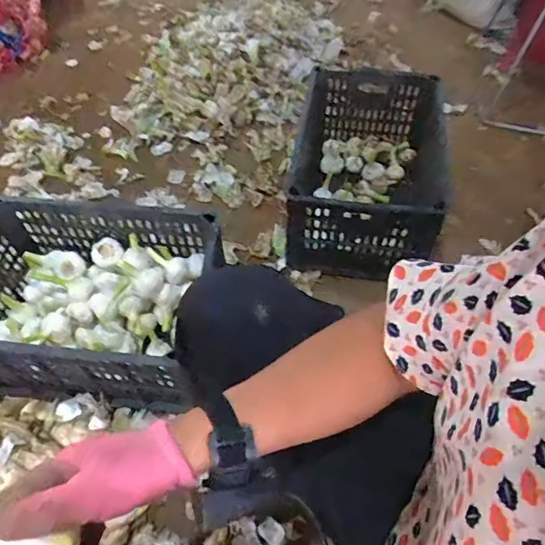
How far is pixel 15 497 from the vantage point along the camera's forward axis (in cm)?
33.0

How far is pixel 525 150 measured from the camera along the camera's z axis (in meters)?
1.27

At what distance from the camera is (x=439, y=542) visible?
29.9 centimetres

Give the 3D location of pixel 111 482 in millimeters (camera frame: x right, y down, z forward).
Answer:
(-114, 149, 335)

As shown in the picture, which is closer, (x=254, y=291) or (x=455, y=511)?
(x=455, y=511)

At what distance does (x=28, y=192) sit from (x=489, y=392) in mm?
1162

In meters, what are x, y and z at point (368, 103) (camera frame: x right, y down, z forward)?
(0.241, -0.425, 1.183)

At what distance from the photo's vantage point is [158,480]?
35.1cm

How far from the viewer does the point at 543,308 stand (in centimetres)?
24.7

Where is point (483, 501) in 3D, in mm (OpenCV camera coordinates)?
(112, 121, 249)

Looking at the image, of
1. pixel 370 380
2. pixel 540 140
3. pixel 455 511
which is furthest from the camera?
pixel 540 140

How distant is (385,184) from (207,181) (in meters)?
0.45

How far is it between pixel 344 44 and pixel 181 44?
53.4 cm

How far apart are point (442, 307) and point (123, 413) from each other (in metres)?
0.66

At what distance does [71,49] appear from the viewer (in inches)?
57.68

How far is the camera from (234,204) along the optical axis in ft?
3.88

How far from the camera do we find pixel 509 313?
0.27 meters

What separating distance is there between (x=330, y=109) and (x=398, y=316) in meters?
0.93

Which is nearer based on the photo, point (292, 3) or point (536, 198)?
point (536, 198)

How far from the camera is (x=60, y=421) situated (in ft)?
2.68

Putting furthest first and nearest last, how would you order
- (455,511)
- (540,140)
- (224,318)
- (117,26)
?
(117,26)
(540,140)
(224,318)
(455,511)

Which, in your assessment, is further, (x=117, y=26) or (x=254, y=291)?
(x=117, y=26)

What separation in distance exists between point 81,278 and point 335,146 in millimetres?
673
